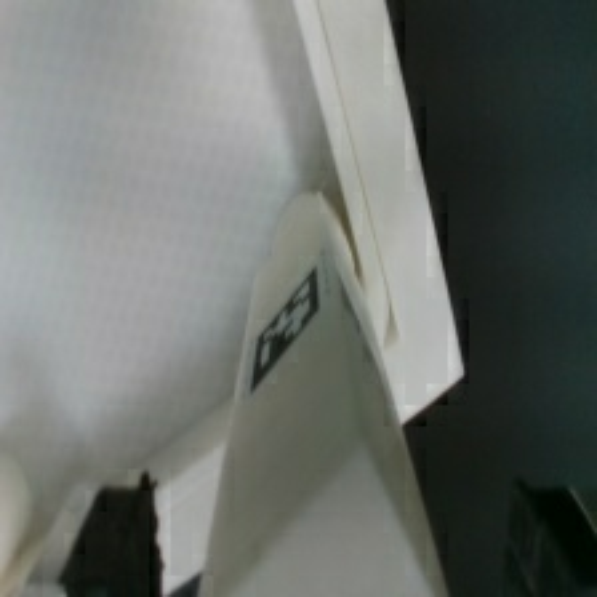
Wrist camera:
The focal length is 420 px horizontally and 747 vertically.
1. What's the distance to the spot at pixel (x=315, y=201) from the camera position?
Looking through the camera, the spot at pixel (x=315, y=201) is about 163 millimeters away.
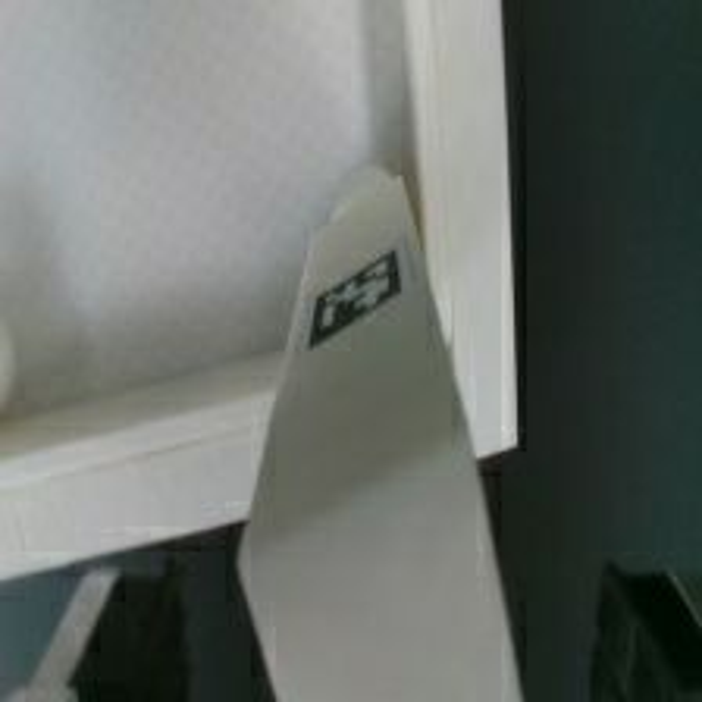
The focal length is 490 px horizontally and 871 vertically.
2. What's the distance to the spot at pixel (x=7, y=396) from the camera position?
Looking through the camera, the spot at pixel (x=7, y=396) is about 205 millimeters away.
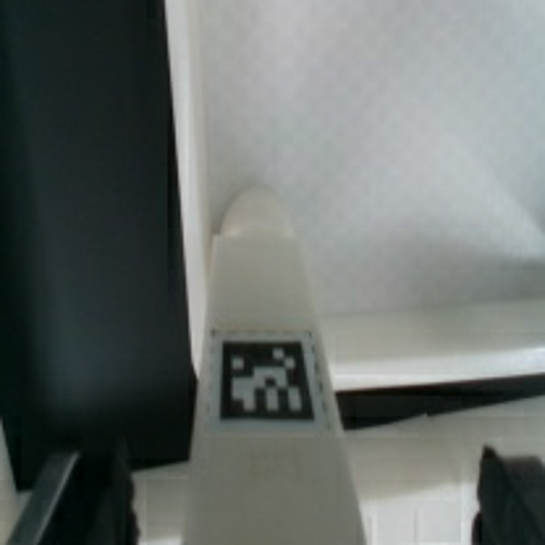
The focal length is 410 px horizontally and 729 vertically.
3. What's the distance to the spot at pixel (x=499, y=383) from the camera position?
Looking through the camera, the spot at pixel (x=499, y=383) is about 199 millimeters away.
